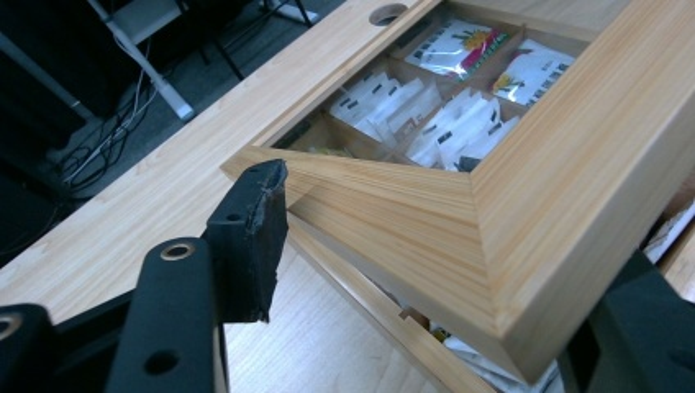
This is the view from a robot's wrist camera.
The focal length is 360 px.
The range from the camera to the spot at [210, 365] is 5.0 cm.
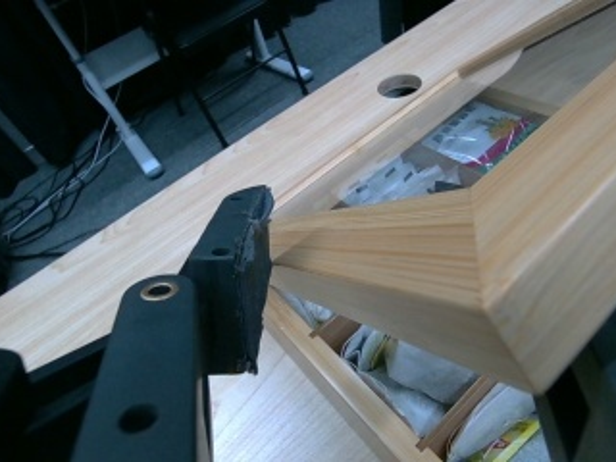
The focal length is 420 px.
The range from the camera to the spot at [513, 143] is 26.7 cm.
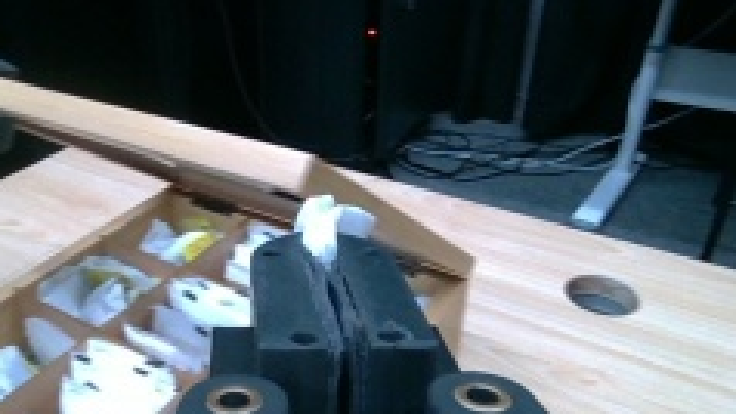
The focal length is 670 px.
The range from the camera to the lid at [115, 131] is 22.5 cm.
